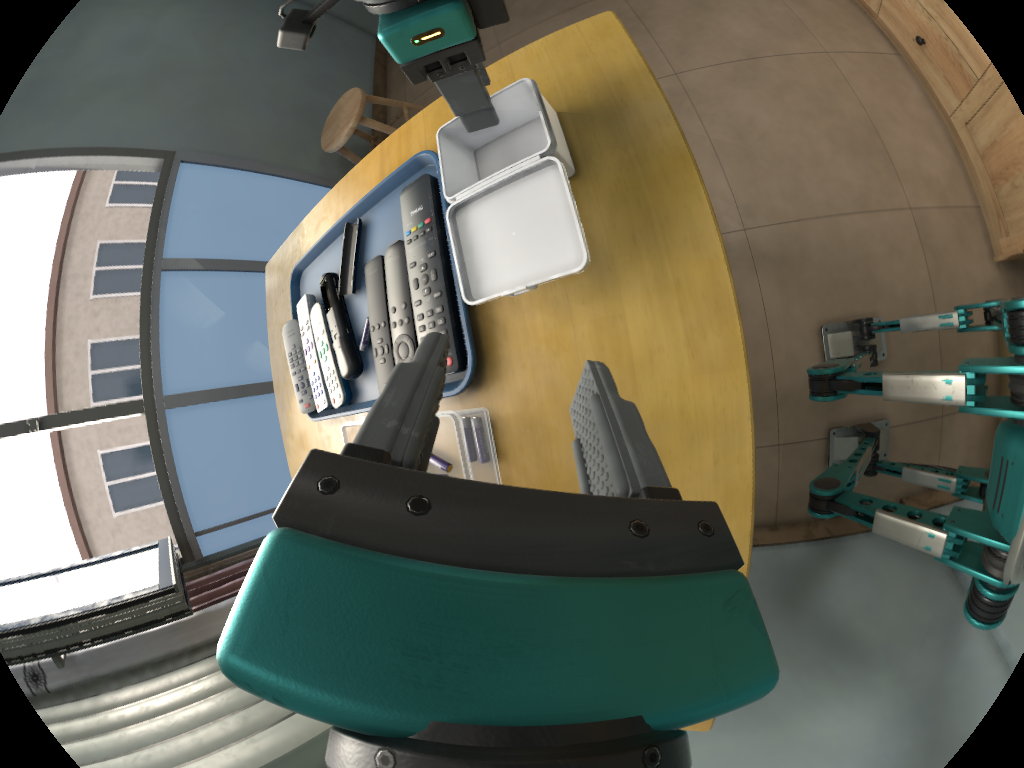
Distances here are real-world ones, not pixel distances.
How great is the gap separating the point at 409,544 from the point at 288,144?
1.67 metres

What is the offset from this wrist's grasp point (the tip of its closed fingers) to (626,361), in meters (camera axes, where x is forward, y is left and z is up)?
(0.098, -0.085, 0.012)

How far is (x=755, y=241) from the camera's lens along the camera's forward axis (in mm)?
730

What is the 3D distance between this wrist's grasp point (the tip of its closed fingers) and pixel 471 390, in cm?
18.5

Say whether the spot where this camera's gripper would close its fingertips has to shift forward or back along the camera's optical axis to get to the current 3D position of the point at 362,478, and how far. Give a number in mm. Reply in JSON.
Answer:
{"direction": "back", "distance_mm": 93}

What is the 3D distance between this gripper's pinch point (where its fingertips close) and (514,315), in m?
0.15

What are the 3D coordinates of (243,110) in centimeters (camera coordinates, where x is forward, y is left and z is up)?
(78.8, 108.4, 110.4)

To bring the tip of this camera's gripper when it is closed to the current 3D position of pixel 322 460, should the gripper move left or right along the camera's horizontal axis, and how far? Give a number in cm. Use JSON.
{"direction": "left", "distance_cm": 3.8}

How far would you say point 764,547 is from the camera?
27.58 inches

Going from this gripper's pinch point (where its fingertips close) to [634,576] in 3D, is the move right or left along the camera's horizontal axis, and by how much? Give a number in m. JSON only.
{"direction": "right", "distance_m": 0.022}

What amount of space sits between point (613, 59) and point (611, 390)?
0.31 meters

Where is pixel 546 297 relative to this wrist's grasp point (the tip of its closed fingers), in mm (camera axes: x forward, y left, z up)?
(127, -28, 67)

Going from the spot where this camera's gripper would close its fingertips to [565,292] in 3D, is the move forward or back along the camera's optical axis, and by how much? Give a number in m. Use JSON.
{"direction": "forward", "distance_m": 0.117}

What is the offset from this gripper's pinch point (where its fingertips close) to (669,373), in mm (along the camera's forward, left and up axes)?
(81, -113, 3)

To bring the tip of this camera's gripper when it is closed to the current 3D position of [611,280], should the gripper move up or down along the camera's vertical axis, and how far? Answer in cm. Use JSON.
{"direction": "up", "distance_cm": 7.4}

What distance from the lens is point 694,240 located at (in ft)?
0.69

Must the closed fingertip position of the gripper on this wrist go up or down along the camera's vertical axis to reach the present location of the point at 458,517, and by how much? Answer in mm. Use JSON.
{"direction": "down", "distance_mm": 28}

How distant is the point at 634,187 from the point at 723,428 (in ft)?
0.63

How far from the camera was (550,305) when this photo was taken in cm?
27.9

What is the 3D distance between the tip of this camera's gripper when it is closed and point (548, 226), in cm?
13.2
